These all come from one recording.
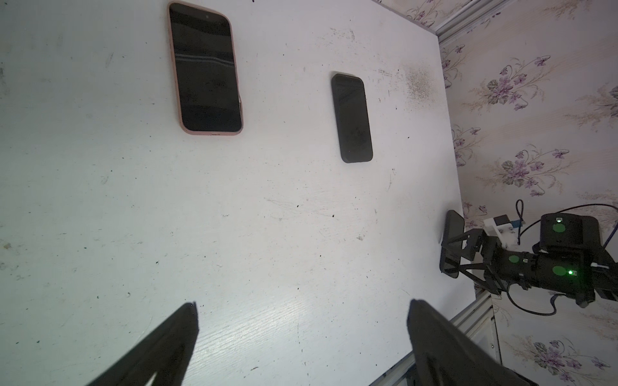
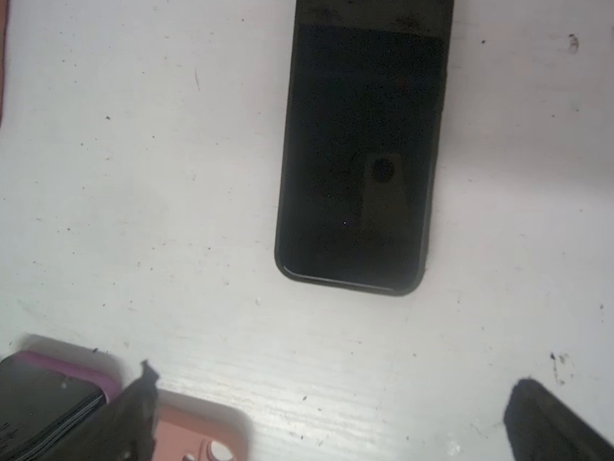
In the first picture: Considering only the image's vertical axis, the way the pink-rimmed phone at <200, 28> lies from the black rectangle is up.
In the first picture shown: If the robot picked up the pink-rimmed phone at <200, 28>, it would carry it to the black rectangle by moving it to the right in the frame.
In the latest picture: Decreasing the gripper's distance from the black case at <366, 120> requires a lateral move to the right.
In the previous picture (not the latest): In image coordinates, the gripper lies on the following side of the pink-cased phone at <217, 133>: right.
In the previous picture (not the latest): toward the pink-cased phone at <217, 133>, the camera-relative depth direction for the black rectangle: closer
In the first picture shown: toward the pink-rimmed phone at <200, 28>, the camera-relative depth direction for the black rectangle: closer
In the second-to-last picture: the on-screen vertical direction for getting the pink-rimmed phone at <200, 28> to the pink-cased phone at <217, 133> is down
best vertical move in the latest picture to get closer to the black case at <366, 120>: up
